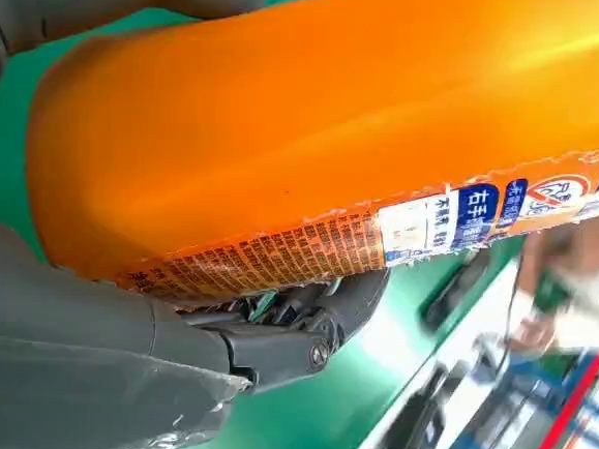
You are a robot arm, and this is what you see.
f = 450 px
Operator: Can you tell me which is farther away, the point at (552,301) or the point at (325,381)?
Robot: The point at (552,301).
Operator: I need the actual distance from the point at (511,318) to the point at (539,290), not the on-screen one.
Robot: 0.072 m.
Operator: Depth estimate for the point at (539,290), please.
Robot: 0.780 m.
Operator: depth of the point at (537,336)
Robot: 0.803 m.
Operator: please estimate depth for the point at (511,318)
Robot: 0.812 m.
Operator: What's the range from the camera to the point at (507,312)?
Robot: 0.837 m.
